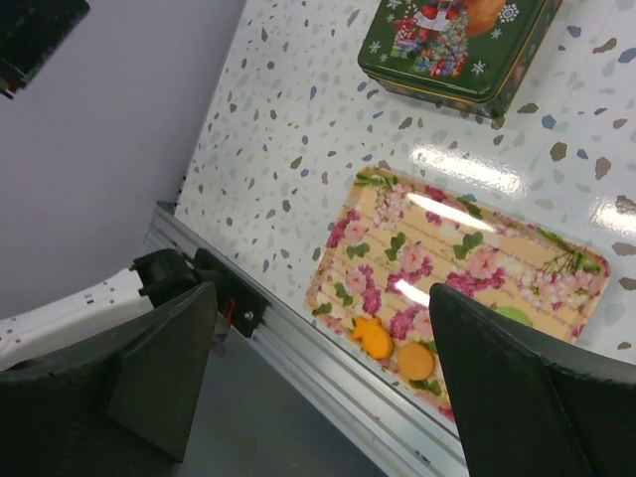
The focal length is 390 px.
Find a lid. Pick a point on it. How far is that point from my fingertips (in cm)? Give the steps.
Where the fingertips would meet: at (322, 291), depth ~ 14.9 cm
Lid: at (455, 49), depth ~ 38.7 cm
Forward = object depth - fingertip depth = 38.7 - 14.9 = 23.8 cm
Right of the fingertips ~ 13.1 cm
Down from the fingertips ~ -21.3 cm
Straight-line distance = sqrt(forward**2 + right**2 + down**2) = sqrt(23.8**2 + 13.1**2 + (-21.3)**2) = 34.5 cm
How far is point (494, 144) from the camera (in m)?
0.419
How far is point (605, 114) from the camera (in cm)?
35.9
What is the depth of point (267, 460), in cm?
56.0
